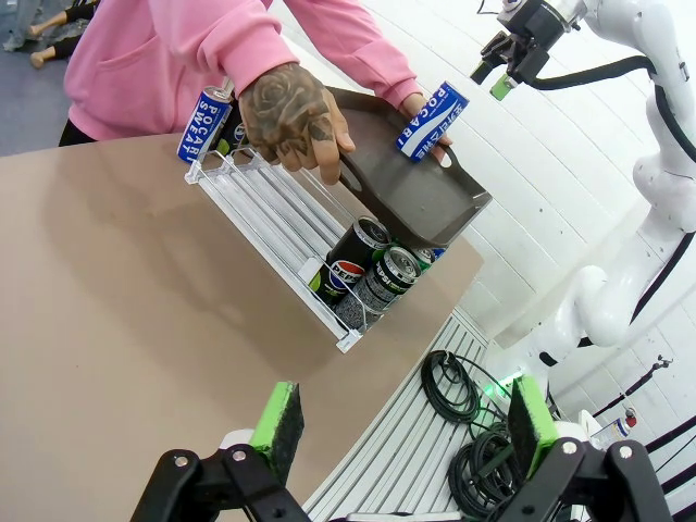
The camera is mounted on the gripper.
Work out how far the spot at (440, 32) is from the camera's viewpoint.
Around 171.6 cm.
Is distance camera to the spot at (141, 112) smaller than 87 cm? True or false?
True
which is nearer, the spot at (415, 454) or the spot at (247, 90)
the spot at (247, 90)
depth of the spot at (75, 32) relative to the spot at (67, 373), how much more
Close to 175.2 cm.
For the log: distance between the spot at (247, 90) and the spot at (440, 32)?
The distance is about 176.1 cm.
